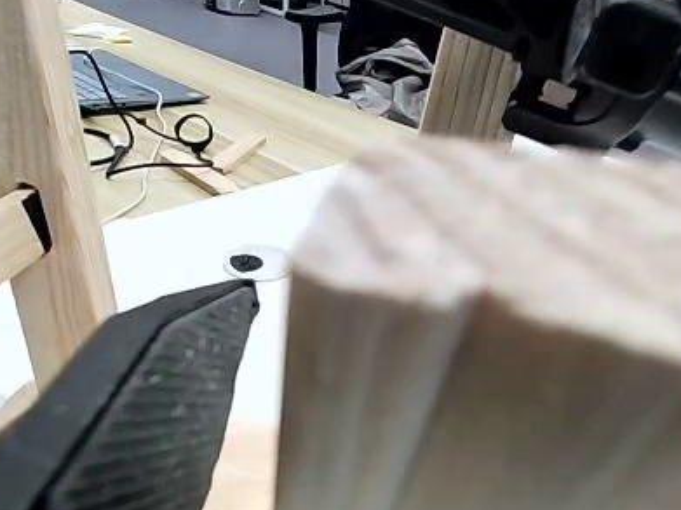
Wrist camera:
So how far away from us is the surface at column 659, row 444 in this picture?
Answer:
I'd estimate 3.7 centimeters.
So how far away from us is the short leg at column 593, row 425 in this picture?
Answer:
I'd estimate 3.7 centimeters.
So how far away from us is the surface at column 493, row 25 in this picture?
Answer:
I'd estimate 12.3 centimeters.
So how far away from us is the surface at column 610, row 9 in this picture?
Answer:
I'd estimate 9.4 centimeters.
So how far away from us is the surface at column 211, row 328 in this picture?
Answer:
I'd estimate 8.1 centimeters.
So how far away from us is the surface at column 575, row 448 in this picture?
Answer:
I'd estimate 3.8 centimeters.
